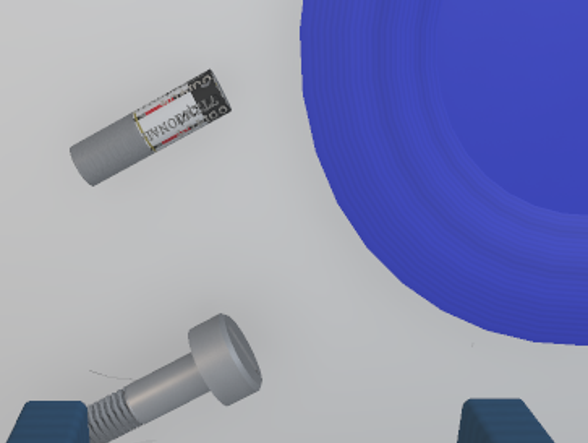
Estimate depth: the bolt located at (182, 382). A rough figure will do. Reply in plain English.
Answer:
From where the picture was taken, the bolt located at (182, 382) is about 29 centimeters away.
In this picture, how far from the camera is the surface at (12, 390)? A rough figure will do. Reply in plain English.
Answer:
Relative to the camera, the surface at (12, 390) sits at a depth of 31 centimeters.
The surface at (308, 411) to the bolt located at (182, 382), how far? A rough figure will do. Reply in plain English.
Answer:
The real-world distance between the surface at (308, 411) and the bolt located at (182, 382) is approximately 7 centimeters.
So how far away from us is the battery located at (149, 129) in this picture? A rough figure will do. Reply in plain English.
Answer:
The battery located at (149, 129) lies at roughly 27 centimeters from the camera.
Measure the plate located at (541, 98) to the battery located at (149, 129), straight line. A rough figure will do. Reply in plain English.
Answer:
The estimated distance from the battery located at (149, 129) to the plate located at (541, 98) is 16 centimeters.
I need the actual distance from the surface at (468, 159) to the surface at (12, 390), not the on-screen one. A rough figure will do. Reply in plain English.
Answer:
The straight-line distance between the surface at (468, 159) and the surface at (12, 390) is 23 centimeters.
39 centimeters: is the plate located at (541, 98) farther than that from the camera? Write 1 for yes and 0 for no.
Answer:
0
